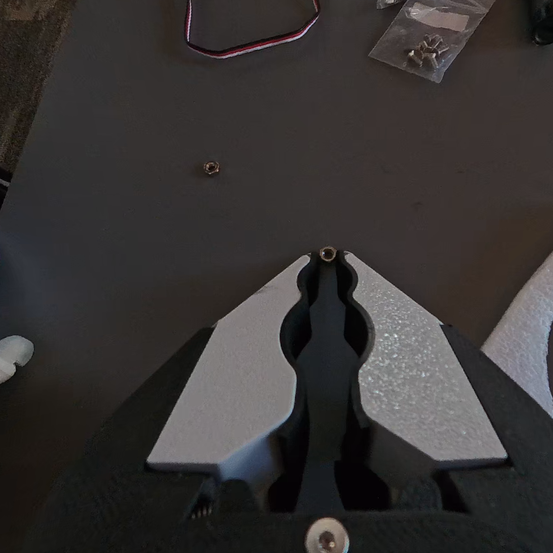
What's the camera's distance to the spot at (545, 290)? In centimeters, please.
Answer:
12.2 cm.
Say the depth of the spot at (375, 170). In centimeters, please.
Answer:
16.5 cm.
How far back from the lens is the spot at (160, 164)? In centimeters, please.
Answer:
18.7 cm.
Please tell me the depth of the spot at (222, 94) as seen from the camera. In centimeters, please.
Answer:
19.4 cm.
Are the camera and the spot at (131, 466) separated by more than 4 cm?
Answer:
Yes.
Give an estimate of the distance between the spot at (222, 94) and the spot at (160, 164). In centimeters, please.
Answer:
4.8 cm.
